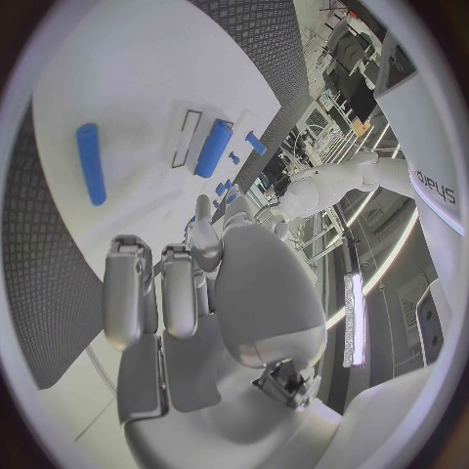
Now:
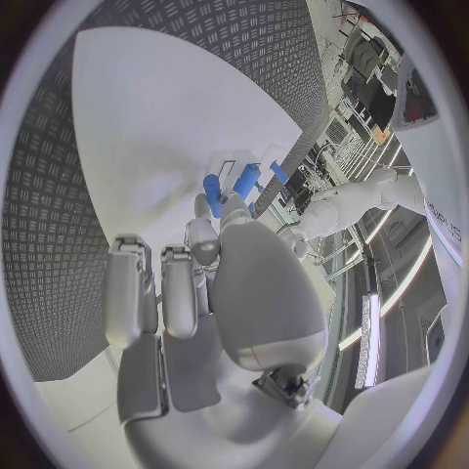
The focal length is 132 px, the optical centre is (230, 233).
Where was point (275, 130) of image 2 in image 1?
[250, 94]
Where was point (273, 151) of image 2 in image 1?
[248, 118]
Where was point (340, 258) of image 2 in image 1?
[320, 243]
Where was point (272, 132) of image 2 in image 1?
[247, 95]
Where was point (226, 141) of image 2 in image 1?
[193, 92]
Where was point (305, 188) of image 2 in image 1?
[285, 175]
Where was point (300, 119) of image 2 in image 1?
[279, 92]
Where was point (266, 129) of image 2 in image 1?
[240, 90]
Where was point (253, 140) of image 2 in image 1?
[225, 99]
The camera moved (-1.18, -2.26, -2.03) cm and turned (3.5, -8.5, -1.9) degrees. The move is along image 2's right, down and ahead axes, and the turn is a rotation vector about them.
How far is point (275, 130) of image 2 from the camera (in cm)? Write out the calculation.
In image 1: (250, 94)
Lens distortion: too large to triangulate
Depth by eye ≈ 16.9 cm
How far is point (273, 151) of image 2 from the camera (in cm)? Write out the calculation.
In image 1: (248, 118)
Lens distortion: too large to triangulate
Depth by eye ≈ 21.7 cm
